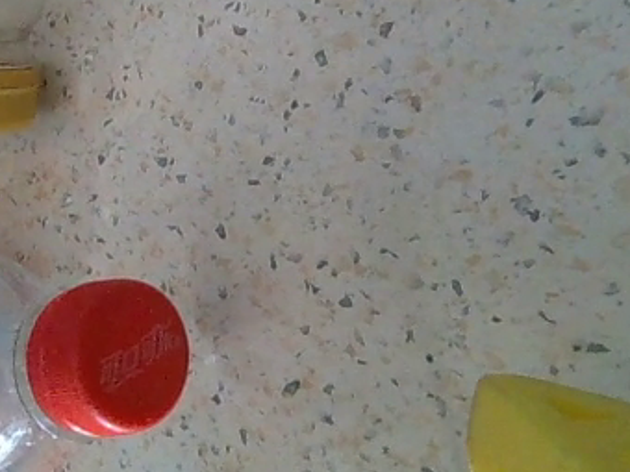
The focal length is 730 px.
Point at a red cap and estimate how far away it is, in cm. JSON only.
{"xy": [106, 347], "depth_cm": 13.4}
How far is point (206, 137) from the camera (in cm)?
17.0
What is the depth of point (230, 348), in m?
0.17
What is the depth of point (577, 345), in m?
0.12
